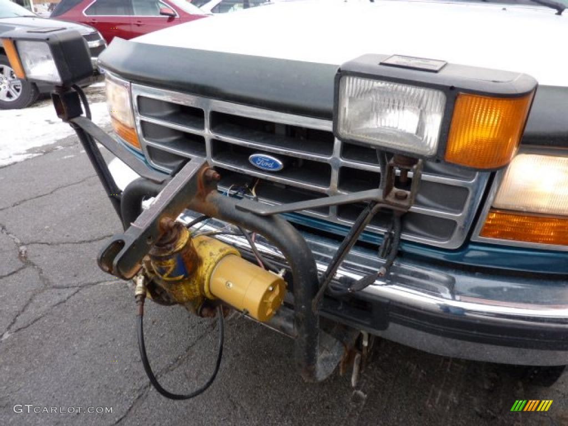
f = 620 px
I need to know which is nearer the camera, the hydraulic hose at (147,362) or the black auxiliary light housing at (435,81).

black auxiliary light housing

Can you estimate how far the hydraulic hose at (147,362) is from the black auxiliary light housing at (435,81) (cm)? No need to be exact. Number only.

68

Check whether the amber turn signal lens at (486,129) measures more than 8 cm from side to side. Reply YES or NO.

YES.

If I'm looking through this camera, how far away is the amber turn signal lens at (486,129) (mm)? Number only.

776

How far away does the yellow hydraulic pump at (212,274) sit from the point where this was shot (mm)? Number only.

1068

